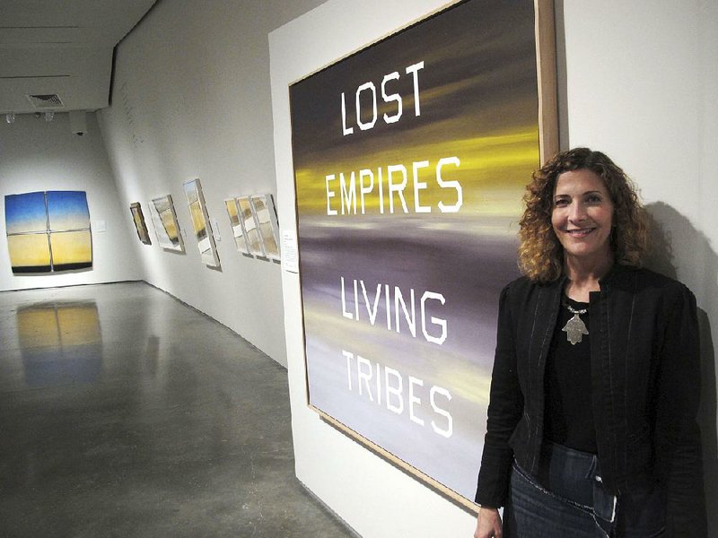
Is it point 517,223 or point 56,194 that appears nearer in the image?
point 517,223

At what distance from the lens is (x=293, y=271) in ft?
13.6

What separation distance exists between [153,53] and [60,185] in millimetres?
9765

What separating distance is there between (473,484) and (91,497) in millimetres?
3221

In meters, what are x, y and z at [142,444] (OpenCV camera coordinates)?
(-1.89, 1.53, 5.65)

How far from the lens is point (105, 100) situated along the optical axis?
55.8 ft

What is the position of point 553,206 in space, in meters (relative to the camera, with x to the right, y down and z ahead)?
(0.55, -0.18, 1.85)

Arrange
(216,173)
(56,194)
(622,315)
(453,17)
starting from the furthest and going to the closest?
(56,194) → (216,173) → (453,17) → (622,315)

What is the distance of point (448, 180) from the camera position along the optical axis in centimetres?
258

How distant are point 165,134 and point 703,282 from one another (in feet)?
36.7

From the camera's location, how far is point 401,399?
9.94 feet

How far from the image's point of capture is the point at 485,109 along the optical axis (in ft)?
7.72

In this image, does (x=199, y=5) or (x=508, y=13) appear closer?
(x=508, y=13)

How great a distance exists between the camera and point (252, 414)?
6.27 m

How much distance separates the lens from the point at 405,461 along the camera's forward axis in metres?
3.06

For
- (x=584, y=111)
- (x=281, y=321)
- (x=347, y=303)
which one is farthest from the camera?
(x=281, y=321)

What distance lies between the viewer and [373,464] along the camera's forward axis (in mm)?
3490

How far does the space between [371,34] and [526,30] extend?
1139 mm

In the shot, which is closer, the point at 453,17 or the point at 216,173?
the point at 453,17

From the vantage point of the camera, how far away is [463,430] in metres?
2.63

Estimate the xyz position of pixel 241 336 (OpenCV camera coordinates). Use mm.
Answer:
(-1774, 1026, 9836)

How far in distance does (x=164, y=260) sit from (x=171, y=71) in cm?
612

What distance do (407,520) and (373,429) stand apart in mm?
472
